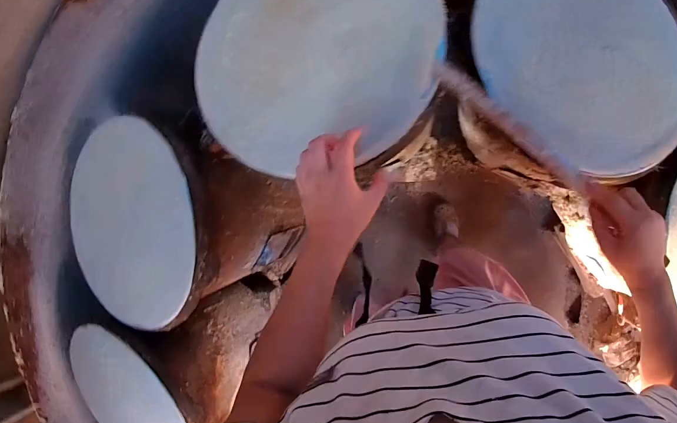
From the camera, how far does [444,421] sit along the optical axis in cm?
19.3

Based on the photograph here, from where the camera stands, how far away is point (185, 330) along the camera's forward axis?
72.1 cm

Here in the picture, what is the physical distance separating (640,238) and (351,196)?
0.326 m

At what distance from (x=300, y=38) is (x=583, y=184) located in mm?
417

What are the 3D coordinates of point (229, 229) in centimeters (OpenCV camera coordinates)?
(-19.6, 3.4, 62.6)

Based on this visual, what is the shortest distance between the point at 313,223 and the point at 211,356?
20.79 inches

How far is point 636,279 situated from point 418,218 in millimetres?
960

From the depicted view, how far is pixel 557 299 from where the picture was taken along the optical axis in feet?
3.803

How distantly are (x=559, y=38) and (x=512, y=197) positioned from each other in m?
0.890

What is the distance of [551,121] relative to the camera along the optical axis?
15.89 inches

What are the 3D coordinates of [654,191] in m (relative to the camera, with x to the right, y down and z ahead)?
(0.532, -0.027, 0.440)

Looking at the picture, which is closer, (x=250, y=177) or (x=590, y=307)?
(x=250, y=177)

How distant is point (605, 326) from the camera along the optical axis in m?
0.840

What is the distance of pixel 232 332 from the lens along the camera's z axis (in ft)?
2.789

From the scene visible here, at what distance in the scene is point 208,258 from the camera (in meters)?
0.541

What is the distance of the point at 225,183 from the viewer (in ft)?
2.088

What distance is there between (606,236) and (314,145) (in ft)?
1.153

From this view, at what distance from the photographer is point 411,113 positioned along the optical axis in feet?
1.441

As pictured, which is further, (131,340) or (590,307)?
(590,307)

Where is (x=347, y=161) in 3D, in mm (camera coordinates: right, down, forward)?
(10, -56, 400)
